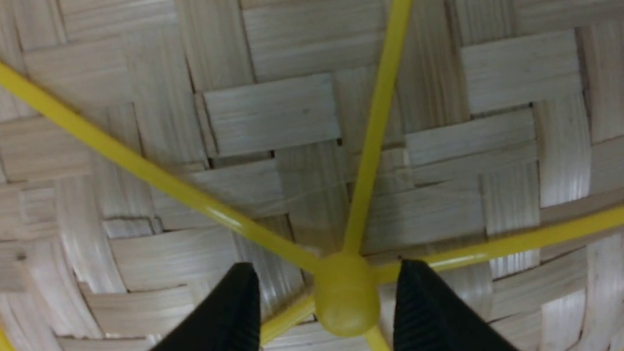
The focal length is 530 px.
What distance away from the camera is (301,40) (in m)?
0.115

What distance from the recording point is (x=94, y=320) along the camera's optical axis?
0.444 ft

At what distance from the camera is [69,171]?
123 mm

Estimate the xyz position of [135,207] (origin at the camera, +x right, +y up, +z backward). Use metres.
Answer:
(-0.041, -0.007, -0.124)

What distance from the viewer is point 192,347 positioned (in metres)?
0.081

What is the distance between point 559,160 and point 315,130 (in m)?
0.057

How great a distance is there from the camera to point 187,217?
0.408 ft

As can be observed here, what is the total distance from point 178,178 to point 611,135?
0.101m

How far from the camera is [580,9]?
0.116 metres

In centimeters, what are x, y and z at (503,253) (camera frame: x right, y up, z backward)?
(4.6, -1.9, -12.8)

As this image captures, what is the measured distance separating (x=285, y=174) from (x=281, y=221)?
1.2cm

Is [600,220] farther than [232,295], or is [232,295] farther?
[600,220]

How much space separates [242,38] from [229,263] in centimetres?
5.3

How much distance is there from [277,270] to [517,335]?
66 mm

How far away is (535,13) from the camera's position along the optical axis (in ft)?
0.379

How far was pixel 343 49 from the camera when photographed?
11.5cm

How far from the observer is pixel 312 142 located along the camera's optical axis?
119 millimetres

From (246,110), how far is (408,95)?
0.036m

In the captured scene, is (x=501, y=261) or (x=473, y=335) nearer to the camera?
(x=473, y=335)

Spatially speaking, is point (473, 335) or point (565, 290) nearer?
point (473, 335)

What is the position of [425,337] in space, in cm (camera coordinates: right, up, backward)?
(2.0, -2.9, -9.5)
